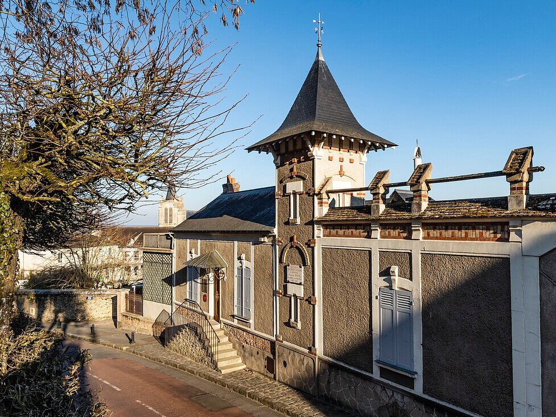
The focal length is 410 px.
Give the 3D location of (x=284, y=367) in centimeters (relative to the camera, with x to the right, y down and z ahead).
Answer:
(19, 468, 1208)

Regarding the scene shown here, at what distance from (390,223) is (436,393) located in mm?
3481

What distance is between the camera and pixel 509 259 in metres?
6.85

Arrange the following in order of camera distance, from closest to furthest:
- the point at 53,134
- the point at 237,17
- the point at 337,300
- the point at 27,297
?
the point at 237,17
the point at 53,134
the point at 337,300
the point at 27,297

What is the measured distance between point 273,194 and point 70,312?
45.7 feet

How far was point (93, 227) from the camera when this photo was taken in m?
11.7

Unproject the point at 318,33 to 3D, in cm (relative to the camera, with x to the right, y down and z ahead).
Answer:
(127, -543, 1270)

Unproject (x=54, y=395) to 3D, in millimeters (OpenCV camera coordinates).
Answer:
(-3338, 2804, 6217)

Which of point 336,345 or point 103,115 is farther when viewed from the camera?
point 336,345

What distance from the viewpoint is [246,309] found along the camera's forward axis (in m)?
13.8

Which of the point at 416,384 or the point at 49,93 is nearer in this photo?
the point at 49,93

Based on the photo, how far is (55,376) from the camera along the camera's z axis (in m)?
6.60

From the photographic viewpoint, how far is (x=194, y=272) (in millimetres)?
16582

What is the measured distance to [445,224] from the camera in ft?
25.8

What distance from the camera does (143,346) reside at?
1676 cm

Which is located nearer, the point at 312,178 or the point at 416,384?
the point at 416,384

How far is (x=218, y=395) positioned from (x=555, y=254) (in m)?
9.44

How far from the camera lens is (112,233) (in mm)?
27746

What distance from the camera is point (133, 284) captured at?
26.7 meters

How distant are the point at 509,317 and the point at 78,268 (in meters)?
23.6

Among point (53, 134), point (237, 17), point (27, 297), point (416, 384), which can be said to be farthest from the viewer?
point (27, 297)

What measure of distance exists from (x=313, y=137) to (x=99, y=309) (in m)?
16.9

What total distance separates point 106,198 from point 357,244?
5569 millimetres
